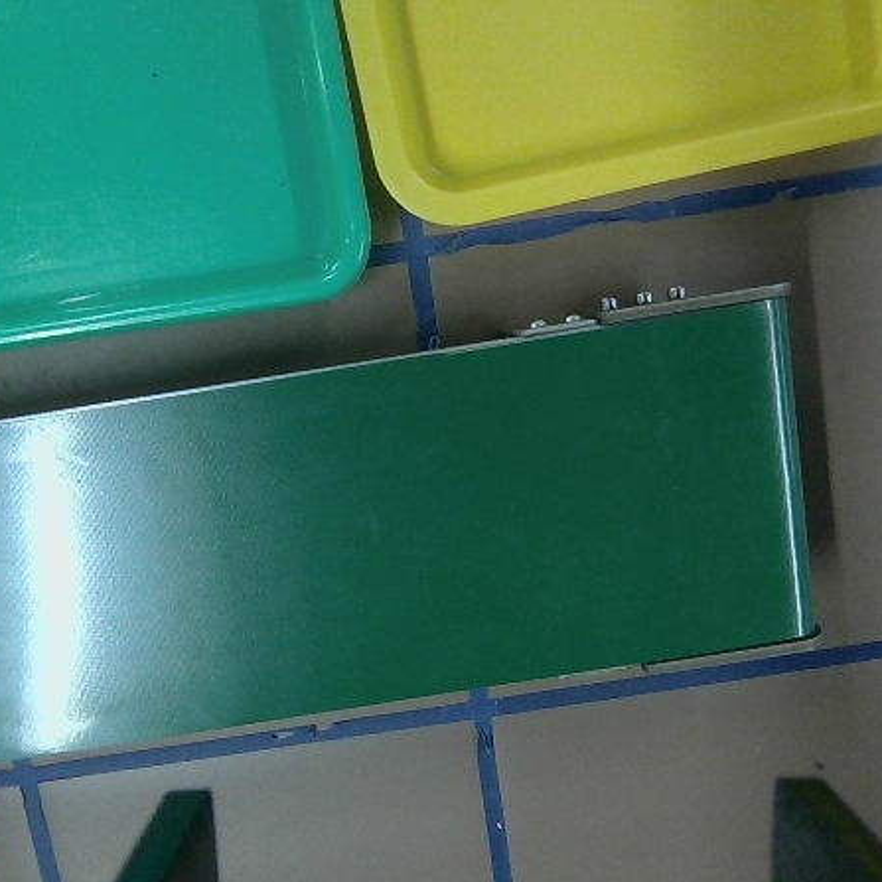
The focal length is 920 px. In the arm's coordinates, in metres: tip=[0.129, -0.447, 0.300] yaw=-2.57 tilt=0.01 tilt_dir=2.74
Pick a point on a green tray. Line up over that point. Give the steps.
Green tray: at (24, 172)
Going straight down, the gripper lands at: (447, 544)
Error right in the picture ~ -0.192 m
Error up in the picture ~ 0.171 m
Picture right, in the arm's axes = (cos(yaw), sin(yaw)) = (cos(-2.57), sin(-2.57)) = (-0.841, -0.541)
Picture up, in the arm's axes = (-sin(yaw), cos(yaw)) = (0.541, -0.841)
Move = error right * picture right + error up * picture up = -0.192 * (-0.841, -0.541) + 0.171 * (0.541, -0.841) = (0.254, -0.040) m
New position = tip + move = (0.129, -0.447) + (0.254, -0.040) = (0.383, -0.487) m
Length of the move = sqrt(0.254**2 + (-0.040)**2) = 0.257 m
Lined up already (within 0.02 m)? 0.257 >= 0.02, so no
